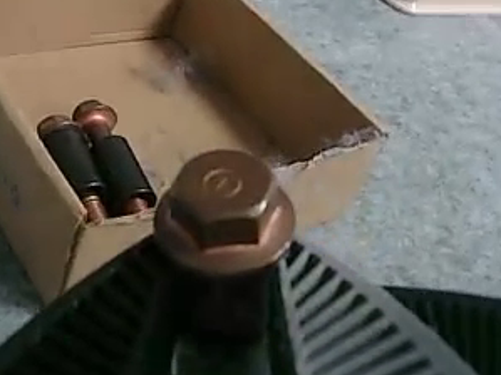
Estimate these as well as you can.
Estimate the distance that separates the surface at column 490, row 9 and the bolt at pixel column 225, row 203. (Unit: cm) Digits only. 59.9
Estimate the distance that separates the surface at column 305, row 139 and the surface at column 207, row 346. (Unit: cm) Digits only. 25.6
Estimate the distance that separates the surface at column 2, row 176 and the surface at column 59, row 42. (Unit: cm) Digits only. 13.1
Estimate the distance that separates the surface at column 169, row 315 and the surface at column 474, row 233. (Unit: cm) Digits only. 30.7
